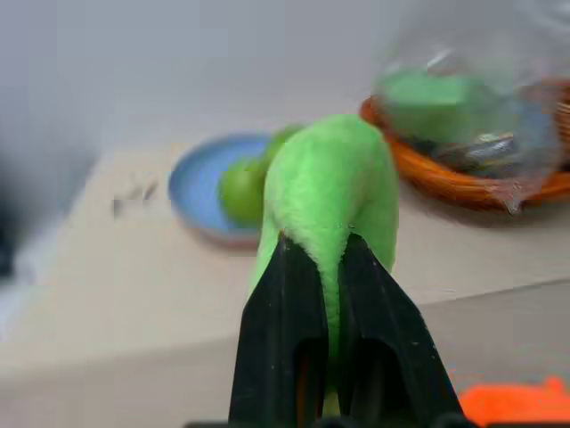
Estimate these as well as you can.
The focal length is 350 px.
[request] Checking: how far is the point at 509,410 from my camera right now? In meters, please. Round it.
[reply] 0.21 meters.
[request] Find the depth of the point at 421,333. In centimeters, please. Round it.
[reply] 6 centimeters.
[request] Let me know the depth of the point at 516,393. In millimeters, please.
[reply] 221 millimeters.
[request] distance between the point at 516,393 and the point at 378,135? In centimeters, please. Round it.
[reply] 21 centimeters.
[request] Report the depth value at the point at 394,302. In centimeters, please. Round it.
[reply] 7 centimeters.
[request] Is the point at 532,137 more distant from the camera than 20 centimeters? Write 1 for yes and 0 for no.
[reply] 1
